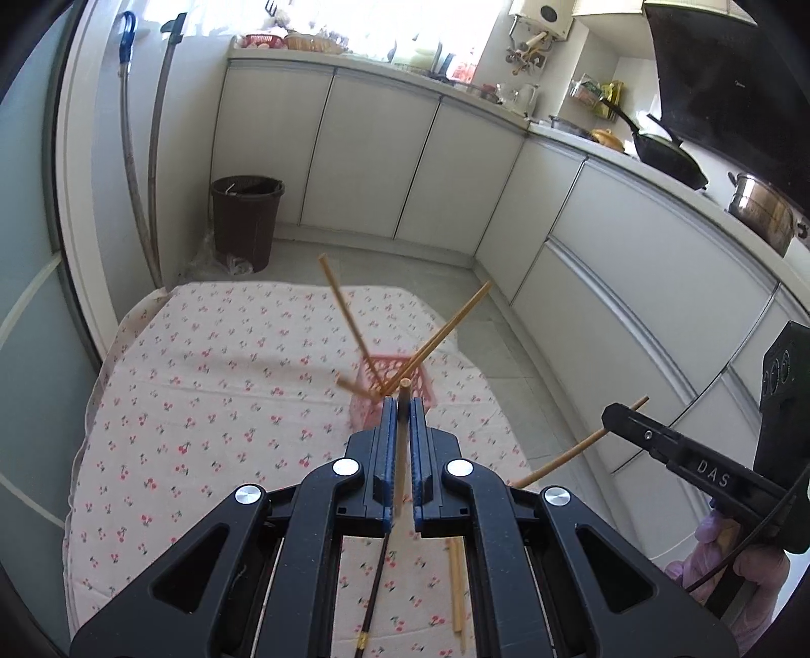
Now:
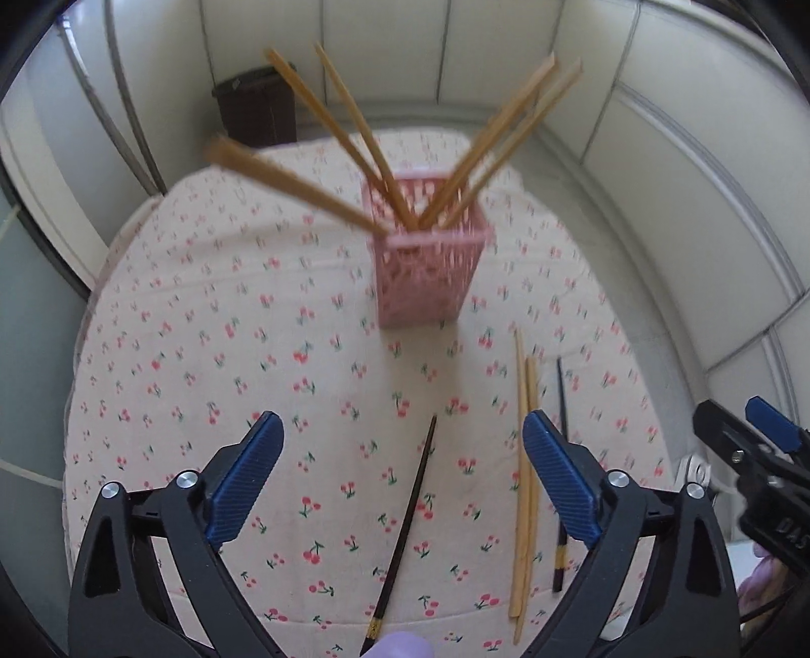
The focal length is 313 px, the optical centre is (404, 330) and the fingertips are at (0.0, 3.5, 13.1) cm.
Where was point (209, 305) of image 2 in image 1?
[229, 414]
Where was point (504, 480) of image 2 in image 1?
[439, 543]
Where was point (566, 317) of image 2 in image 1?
[480, 444]
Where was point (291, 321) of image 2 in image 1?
[295, 437]
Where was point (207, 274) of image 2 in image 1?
[224, 387]
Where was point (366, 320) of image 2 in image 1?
[348, 442]
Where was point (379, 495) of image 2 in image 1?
[360, 551]
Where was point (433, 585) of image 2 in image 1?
[399, 609]
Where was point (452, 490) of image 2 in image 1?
[407, 549]
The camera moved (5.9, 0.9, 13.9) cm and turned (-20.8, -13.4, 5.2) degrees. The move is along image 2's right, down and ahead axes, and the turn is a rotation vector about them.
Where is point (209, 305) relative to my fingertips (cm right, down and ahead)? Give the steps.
In image 1: (229, 414)
Lens distortion: large, but it has little effect on this depth
With the camera's turn undone = (229, 414) rotated by (20.8, 13.4, -5.2) degrees = (322, 306)
Parallax in x = 322 - 209 = 113 px
Pixels from centre = 322 - 404 = -82 px
Depth = (focal length * move right - pixels from centre * move ahead) / parallax = (313 * 5.9 - (-82) * 13.9) / 113 = (1846.7 - (-1139.8)) / 113 = 2986.5 / 113 = 26.4 cm
Right of the camera ~ -19.2 cm
Down from the camera ~ -2.5 cm
From the fingertips = (right, down, depth) - fingertips = (-19.2, -2.5, 26.4) - (0.0, 3.5, 13.1) = (-19.2, -6.0, 13.3) cm
Is that point where the fingertips would close? no
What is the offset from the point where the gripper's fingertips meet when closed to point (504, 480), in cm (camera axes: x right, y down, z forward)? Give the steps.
In image 1: (439, 543)
Lens distortion: too large to triangulate
Estimated depth ~ 20.3 cm
Right of the camera ~ 7.3 cm
Down from the camera ~ 11.0 cm
From the fingertips = (right, down, depth) - fingertips = (7.3, 11.0, 20.3) - (0.0, 3.5, 13.1) = (7.3, 7.5, 7.2) cm
Is that point where the fingertips would close? no
